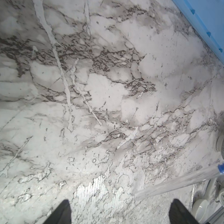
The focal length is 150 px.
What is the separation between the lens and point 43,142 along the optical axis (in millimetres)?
163

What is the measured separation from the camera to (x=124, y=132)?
22.7 cm

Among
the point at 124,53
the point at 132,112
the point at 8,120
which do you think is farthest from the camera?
the point at 132,112

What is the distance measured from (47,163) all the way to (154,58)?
0.673 feet

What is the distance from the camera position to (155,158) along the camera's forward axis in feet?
0.92

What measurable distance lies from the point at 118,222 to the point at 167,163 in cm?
14.0

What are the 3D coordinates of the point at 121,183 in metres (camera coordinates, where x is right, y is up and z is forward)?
(0.016, -0.108, 0.237)

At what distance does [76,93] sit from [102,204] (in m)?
0.16

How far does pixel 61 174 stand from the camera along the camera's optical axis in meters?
0.18

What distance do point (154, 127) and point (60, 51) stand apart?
0.607ft

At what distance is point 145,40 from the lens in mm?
227

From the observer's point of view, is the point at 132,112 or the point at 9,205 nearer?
the point at 9,205

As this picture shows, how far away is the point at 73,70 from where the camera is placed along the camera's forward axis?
0.17 metres

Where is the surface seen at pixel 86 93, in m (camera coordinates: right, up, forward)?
(-0.030, 0.020, 0.184)

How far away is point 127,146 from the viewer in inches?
9.27

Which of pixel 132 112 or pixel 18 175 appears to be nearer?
pixel 18 175

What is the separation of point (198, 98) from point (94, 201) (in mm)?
301

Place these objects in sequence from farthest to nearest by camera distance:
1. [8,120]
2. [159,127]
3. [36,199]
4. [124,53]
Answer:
[159,127] → [124,53] → [36,199] → [8,120]

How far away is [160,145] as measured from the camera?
28.4 cm

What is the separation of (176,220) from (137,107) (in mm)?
169

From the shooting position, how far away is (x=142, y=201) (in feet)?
0.91

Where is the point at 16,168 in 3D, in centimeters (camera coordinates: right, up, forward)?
(-9.3, -5.2, 15.1)

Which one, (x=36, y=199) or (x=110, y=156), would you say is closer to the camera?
(x=36, y=199)
